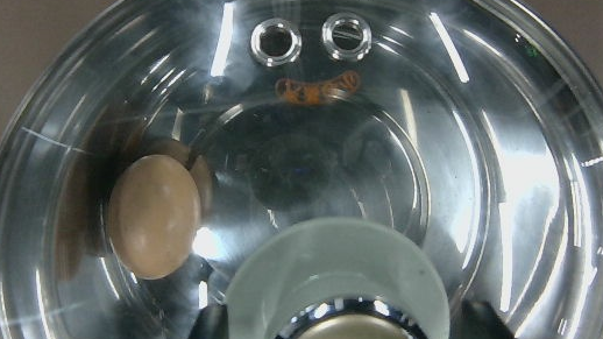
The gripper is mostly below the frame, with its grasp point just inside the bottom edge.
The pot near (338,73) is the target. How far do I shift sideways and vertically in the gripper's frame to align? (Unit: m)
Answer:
right: 0.005 meters, then up: 0.077 meters
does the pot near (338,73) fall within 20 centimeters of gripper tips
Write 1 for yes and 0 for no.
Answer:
1
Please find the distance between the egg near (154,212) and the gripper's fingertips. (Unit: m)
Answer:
0.124 meters
